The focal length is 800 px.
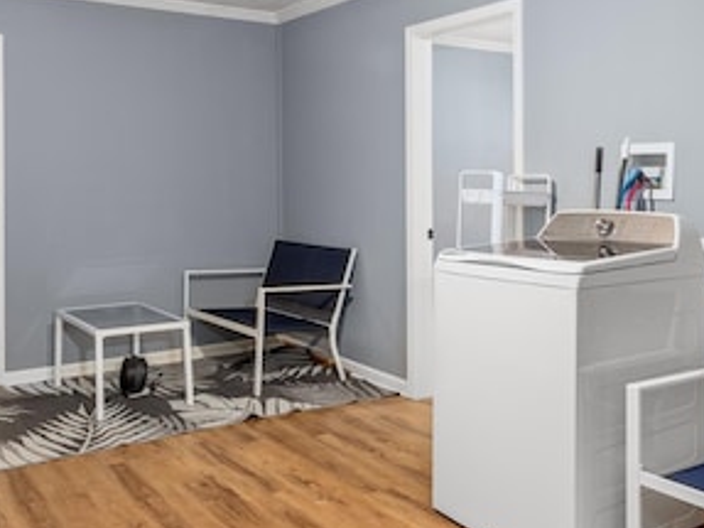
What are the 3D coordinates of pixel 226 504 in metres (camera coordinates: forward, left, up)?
(3.23, 0.46, -0.92)

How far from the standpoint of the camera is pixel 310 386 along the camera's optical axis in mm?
4884

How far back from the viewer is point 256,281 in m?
5.88

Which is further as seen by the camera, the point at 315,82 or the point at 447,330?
the point at 315,82

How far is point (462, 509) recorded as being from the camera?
290 centimetres

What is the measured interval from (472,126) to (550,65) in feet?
7.31

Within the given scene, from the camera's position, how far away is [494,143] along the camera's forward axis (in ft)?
19.1

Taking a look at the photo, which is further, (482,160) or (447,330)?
(482,160)

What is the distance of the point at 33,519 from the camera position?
10.4 ft

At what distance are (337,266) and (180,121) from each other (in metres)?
1.51

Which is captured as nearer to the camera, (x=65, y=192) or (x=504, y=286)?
(x=504, y=286)

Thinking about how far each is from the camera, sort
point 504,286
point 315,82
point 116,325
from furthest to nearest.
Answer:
point 315,82
point 116,325
point 504,286

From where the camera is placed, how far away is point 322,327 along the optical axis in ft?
16.5

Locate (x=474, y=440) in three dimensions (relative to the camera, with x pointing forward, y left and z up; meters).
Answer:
(2.80, -0.44, -0.61)

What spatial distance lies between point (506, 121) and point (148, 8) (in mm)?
2625

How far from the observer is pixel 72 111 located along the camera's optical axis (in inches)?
204

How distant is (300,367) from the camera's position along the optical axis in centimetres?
533

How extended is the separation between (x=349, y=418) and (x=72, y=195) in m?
2.35

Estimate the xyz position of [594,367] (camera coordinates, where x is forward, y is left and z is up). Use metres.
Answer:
(2.42, -0.75, -0.32)

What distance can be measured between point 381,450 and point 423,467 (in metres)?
0.30

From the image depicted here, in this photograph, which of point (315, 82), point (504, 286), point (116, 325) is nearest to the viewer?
point (504, 286)

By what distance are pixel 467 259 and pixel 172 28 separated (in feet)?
11.5

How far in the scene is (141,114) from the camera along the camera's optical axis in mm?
5394
